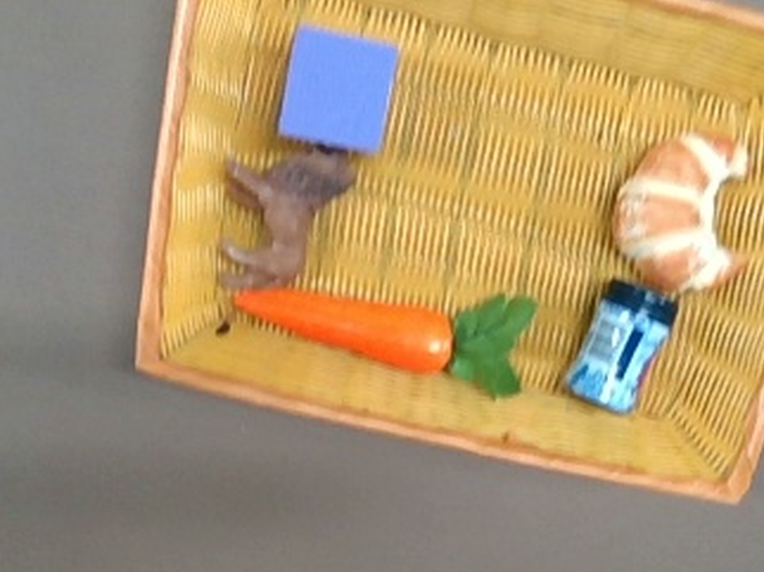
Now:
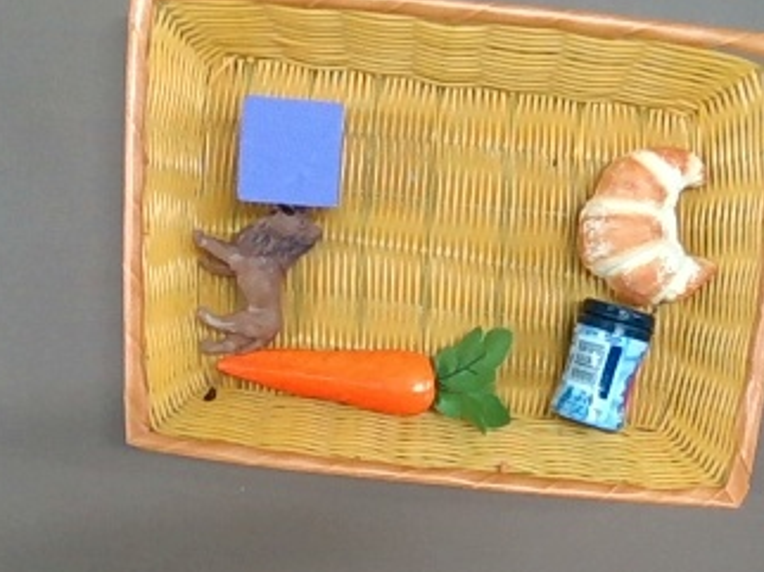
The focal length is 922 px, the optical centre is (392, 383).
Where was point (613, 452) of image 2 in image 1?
[619, 434]
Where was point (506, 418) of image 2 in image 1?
[516, 388]
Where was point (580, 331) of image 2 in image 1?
[602, 309]
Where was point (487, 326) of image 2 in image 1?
[510, 293]
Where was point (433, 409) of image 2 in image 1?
[446, 370]
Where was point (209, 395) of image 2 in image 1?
[222, 329]
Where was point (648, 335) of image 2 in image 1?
[670, 322]
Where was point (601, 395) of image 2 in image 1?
[617, 375]
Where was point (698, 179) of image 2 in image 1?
[741, 171]
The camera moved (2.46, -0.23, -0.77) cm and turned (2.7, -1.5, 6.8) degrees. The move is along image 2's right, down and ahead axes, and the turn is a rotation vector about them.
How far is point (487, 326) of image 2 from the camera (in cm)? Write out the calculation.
Match in image 1: (510, 293)
Lens distortion: small
With the camera's turn undone = (510, 293) rotated by (-2.7, 1.5, -6.8) degrees = (525, 322)
Parallax in x = 525 - 487 = 38 px
Pixels from centre = 525 - 392 = 133 px
Depth = (focal length * move right - pixels from centre * move ahead) / parallax = (922 * 2.46 - 133 * (-0.77)) / 38 = (2268.12 - (-102.41)) / 38 = 2370.53 / 38 = 62.4 cm
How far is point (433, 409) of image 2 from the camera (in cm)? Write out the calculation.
Match in image 1: (446, 370)
Lens distortion: small
With the camera's turn undone = (446, 370) rotated by (-2.7, 1.5, -6.8) degrees = (471, 406)
Parallax in x = 471 - 433 = 38 px
Pixels from centre = 471 - 392 = 79 px
Depth = (focal length * move right - pixels from centre * move ahead) / parallax = (922 * 2.46 - 79 * (-0.77)) / 38 = (2268.12 - (-60.83)) / 38 = 2328.95 / 38 = 61.3 cm
